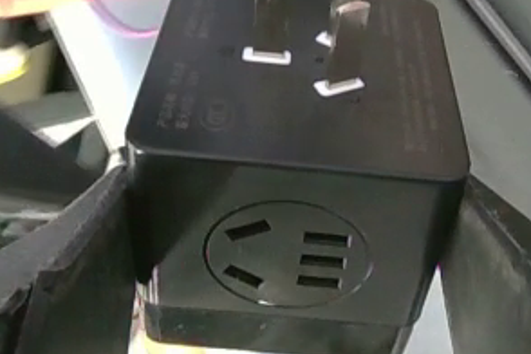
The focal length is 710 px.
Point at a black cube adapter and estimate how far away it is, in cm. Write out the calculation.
Position in the image: (298, 154)
Edges: (130, 143), (466, 172)
Size in pixels = sqrt((466 - 130)^2 + (172 - 143)^2) = 337 px
Physical size ≈ 5.6 cm
Depth = focal length * physical size / size in pixels = 710 * 5.6 / 337 = 11.8 cm
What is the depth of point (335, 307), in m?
0.133
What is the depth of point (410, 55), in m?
0.139
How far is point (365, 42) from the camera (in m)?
0.141
